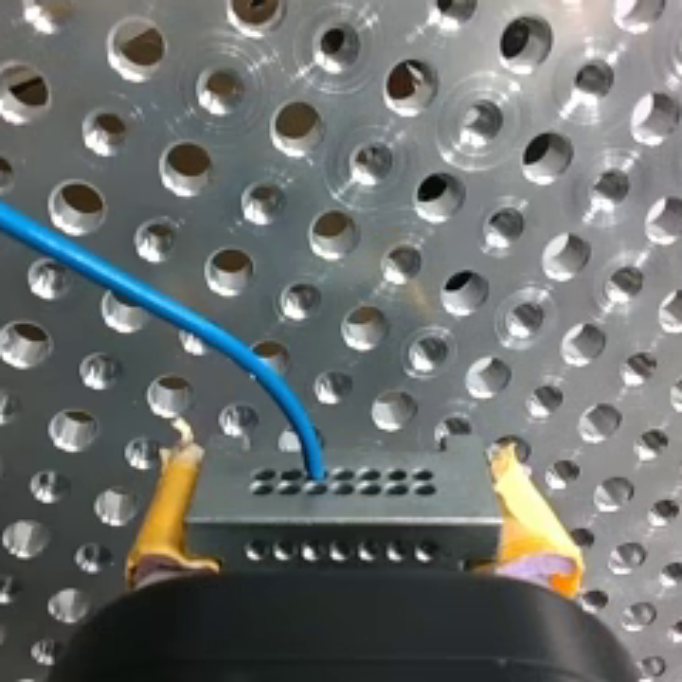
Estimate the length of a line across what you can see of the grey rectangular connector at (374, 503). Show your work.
Physical size ≈ 4.0 cm
Endpoints: (191, 506), (495, 502)
Apparent size = √((495 − 191)² + (506 − 502)²) = 304 px
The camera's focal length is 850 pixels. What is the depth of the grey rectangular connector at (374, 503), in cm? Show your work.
Depth = focal length × physical size / apparent size = 850 × 4.0 / 304 = 11.2 cm
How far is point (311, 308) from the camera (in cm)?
16.2
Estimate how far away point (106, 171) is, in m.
0.145
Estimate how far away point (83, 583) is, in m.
0.185
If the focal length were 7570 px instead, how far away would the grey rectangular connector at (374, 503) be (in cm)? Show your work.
Depth = focal length × physical size / apparent size = 7570 × 4.0 / 304 = 99.6 cm
